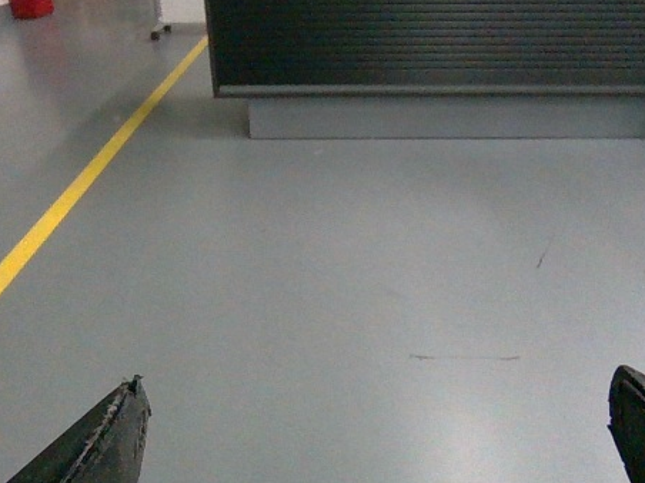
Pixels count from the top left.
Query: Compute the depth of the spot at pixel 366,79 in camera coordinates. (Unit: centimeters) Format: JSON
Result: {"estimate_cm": 163.2}
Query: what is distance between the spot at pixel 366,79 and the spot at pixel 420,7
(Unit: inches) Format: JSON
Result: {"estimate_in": 9.2}
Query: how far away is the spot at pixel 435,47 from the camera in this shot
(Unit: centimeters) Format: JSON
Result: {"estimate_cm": 159.3}
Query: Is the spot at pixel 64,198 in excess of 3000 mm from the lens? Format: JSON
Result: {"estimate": false}
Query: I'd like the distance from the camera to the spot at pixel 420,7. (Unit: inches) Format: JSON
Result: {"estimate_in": 60.9}
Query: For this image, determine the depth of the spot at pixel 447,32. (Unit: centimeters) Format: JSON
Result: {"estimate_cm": 157.3}
